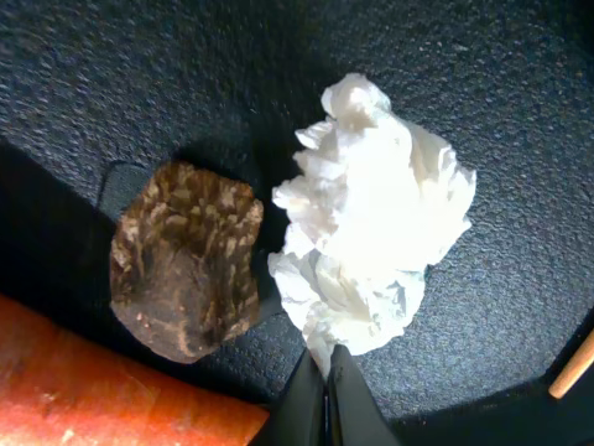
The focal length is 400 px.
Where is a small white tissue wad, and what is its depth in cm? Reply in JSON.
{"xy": [376, 202], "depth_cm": 8.2}
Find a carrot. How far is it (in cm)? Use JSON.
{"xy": [34, 388], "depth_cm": 8.2}
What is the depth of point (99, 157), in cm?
8.6
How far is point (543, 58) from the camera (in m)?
0.094
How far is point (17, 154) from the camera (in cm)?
8.3
